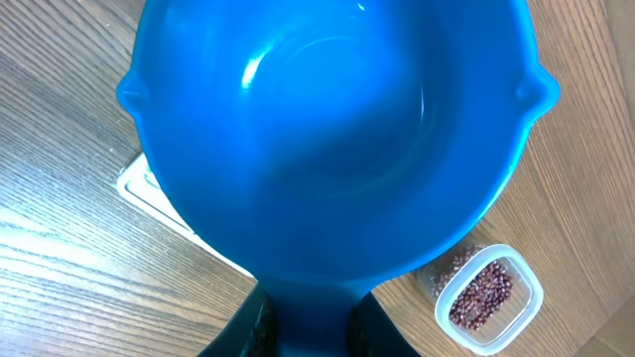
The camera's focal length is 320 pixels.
Is the distance from the camera to the white scale @ (149, 188) greater than the distance to point (609, 183)? No
Pick the farther one: point (247, 300) or point (539, 180). point (539, 180)
If you measured from the camera, would the blue bowl @ (327, 129) or point (127, 309) be closer? blue bowl @ (327, 129)
In three-dimensional space, how far apart are the blue bowl @ (327, 129) and the white scale @ (149, 188)? Give it in cm. Number only. 19.1
Where along the depth axis is point (285, 219), counting from the camera? Give it in cm. Number only. 10.3
